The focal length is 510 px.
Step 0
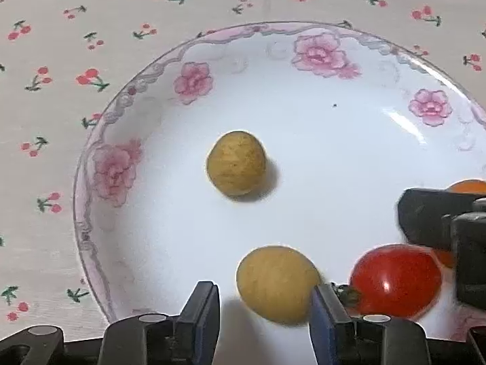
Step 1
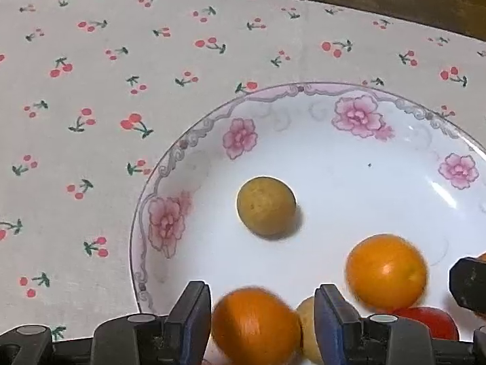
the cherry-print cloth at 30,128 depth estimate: 26 centimetres
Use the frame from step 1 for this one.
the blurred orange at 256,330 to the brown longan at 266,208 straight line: 6 centimetres
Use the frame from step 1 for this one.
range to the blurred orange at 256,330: 17 centimetres
